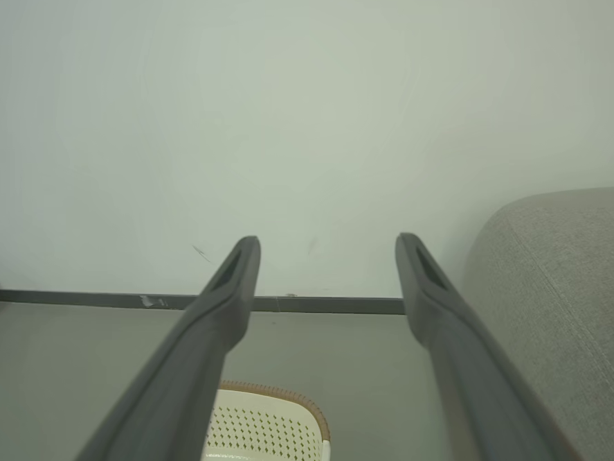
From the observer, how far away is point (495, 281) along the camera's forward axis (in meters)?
0.43

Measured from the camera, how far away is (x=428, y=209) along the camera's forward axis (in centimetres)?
61.0

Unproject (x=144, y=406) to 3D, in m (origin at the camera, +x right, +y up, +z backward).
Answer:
(-0.029, -0.031, -0.060)

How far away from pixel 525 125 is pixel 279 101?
0.38m

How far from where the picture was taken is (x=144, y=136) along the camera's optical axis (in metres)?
0.64

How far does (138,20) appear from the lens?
532 millimetres

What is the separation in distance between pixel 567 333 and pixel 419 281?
0.989 ft

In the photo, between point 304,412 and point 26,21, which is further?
point 26,21

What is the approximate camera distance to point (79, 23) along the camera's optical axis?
55.0cm

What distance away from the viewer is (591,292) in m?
0.30

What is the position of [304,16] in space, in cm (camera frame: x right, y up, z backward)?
(-0.3, 30.6, -49.1)

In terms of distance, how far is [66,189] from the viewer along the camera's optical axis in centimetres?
74.3

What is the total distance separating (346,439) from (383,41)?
0.61 metres

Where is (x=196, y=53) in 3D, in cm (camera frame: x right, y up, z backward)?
(-17.7, 28.1, -54.5)

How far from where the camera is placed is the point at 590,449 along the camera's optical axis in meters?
0.24

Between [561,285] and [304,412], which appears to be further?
[304,412]

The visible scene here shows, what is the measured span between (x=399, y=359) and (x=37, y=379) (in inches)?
30.61

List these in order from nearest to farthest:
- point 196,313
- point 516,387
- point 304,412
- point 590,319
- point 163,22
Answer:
point 516,387 < point 196,313 < point 590,319 < point 304,412 < point 163,22

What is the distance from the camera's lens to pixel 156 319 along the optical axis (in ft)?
2.81

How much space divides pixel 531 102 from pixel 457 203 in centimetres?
18.4

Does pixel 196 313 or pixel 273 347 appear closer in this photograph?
pixel 196 313

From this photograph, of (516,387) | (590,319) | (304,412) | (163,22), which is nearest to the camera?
(516,387)

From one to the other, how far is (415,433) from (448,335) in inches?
22.71
